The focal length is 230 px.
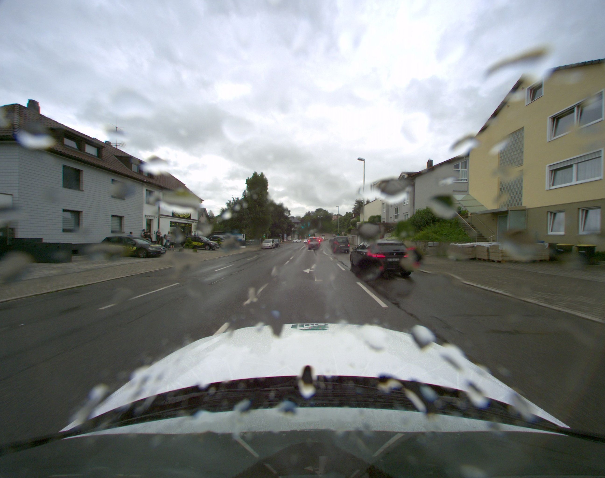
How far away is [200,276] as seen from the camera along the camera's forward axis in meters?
9.66

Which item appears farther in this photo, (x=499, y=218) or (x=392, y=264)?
(x=499, y=218)

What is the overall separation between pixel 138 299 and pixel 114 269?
22.3 feet

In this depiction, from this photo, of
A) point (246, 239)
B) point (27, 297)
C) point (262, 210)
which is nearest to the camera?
point (27, 297)

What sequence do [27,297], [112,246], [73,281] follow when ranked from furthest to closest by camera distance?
1. [112,246]
2. [73,281]
3. [27,297]

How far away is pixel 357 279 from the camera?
8.51 metres

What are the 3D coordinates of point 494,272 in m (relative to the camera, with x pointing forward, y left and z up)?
(9.11, -7.57, -1.40)

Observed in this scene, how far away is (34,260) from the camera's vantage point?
12075mm

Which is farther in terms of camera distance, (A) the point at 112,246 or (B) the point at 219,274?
(A) the point at 112,246

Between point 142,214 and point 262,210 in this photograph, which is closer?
point 142,214

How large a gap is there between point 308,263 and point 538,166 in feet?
49.9

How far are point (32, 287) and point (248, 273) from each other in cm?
676

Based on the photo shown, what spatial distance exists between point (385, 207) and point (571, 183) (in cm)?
2972

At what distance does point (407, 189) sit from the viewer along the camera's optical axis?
104ft

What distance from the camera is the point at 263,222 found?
155 feet

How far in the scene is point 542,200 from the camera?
1353cm

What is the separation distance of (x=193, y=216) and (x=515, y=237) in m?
33.1

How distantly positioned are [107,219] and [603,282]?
2692 cm

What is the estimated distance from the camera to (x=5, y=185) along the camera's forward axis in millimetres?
12405

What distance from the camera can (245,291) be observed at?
6.61 metres

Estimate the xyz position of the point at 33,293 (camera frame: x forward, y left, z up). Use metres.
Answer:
(6.51, 7.85, -1.58)

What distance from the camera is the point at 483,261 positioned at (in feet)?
41.5

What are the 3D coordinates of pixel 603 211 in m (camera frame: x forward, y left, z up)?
(10.67, -14.01, 1.24)
